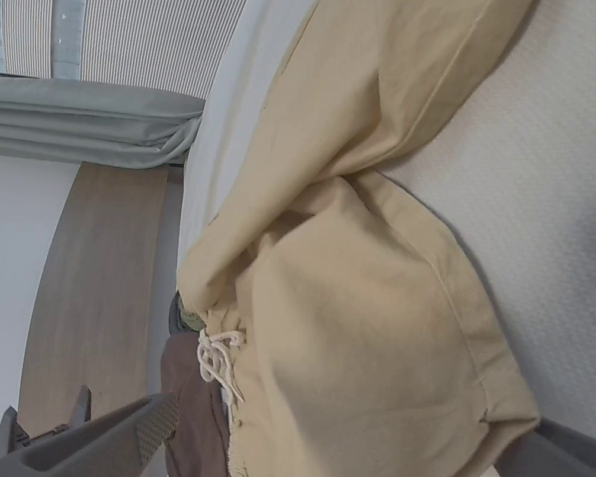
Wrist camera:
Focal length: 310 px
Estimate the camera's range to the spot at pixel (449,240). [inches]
The depth is 4.1 inches.
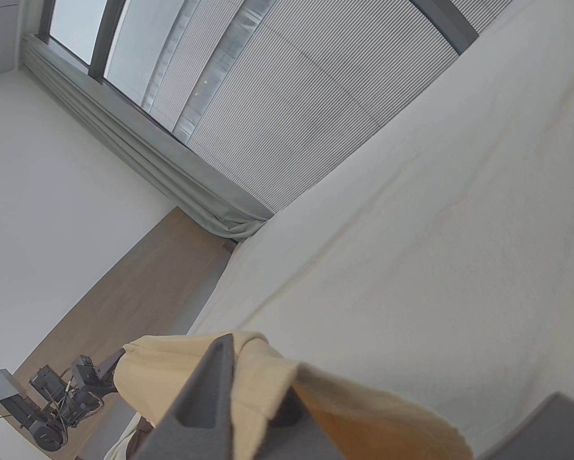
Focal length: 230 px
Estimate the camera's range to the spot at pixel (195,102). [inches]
The depth is 43.2 inches.
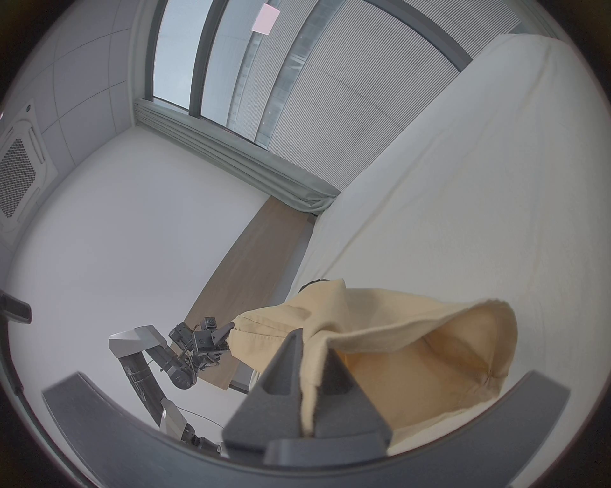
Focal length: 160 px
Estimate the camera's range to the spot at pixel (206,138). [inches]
The depth is 45.2 inches.
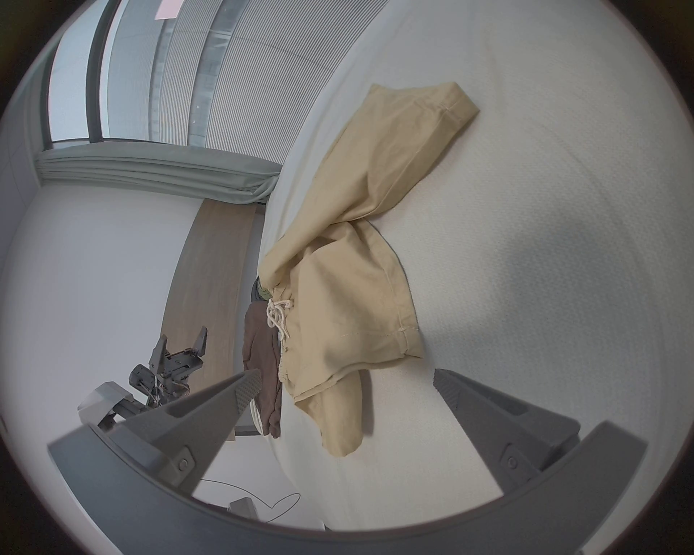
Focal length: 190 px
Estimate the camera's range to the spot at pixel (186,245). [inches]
The depth is 35.2 inches.
